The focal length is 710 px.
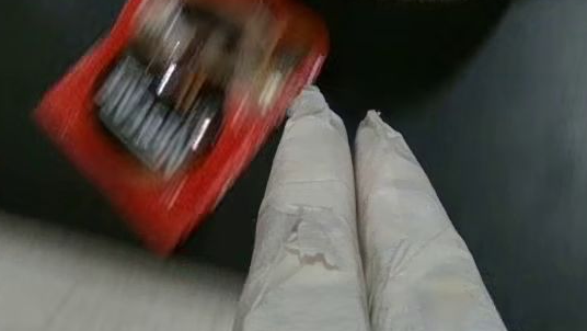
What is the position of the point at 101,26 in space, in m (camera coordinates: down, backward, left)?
(-0.042, -0.215, 0.059)

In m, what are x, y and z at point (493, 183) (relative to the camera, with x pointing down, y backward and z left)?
(0.005, -0.175, -0.049)

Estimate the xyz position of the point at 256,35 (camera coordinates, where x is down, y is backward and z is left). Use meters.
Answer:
(-0.035, -0.190, 0.010)

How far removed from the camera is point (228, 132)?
191 millimetres

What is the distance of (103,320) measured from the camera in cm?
20.2

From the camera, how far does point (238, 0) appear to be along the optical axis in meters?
0.193

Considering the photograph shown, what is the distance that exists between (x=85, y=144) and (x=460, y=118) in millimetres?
104

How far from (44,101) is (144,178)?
0.043 metres

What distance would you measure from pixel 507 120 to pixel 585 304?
0.048 metres

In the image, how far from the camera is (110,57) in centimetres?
20.5

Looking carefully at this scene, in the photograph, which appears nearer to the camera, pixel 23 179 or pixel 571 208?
pixel 571 208

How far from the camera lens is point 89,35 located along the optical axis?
21.6 cm

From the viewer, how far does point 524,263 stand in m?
0.170

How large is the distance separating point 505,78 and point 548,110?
1.3 centimetres

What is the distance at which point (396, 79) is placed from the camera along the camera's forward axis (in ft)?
0.610

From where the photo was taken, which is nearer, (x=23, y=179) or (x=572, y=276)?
(x=572, y=276)

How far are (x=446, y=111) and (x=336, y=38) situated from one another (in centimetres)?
3.5

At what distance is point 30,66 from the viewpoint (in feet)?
0.722

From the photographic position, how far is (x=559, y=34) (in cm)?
17.7

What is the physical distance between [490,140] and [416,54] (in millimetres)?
30
